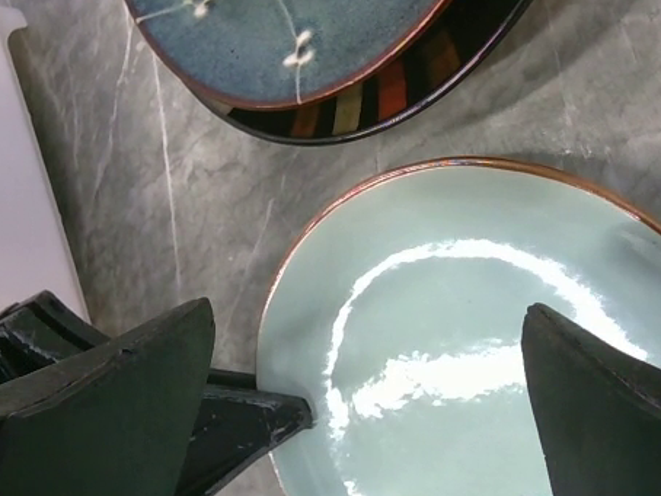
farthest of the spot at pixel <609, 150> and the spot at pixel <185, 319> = spot at pixel <609, 150>
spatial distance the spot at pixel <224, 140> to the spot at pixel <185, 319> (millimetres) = 180
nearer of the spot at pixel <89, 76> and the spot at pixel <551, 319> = spot at pixel <551, 319>
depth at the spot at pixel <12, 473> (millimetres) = 74
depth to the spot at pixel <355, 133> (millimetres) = 195
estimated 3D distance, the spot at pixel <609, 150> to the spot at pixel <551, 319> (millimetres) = 79
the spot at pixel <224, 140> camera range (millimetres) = 297
